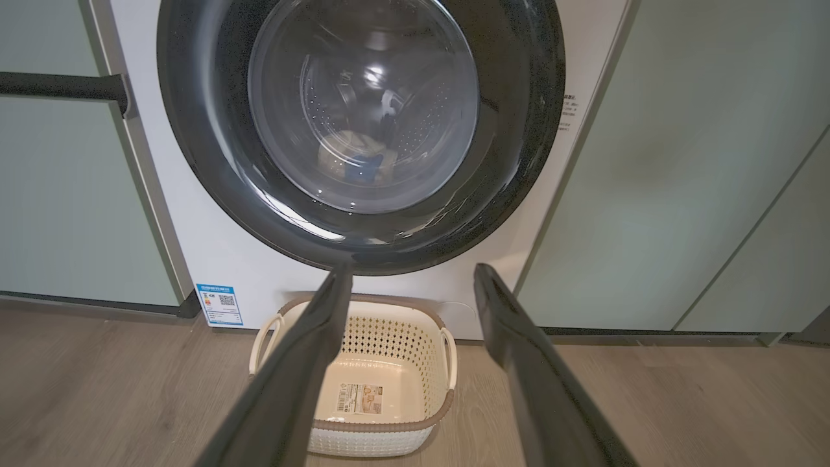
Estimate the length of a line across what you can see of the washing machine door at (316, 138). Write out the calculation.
Actual span ≈ 46.2 cm
Edges: (176, 138), (554, 138)
Span in the image = 554 − 176 = 378 px
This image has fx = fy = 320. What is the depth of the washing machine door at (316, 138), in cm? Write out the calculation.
Depth = focal length × actual span ÷ span in the image = 320 × 46.2 ÷ 378 = 39.1 cm
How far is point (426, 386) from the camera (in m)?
0.57
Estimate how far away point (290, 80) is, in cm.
40.6
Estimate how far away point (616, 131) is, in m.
0.43
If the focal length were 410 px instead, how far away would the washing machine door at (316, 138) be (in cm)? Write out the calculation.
Depth = focal length × actual span ÷ span in the image = 410 × 46.2 ÷ 378 = 50.1 cm
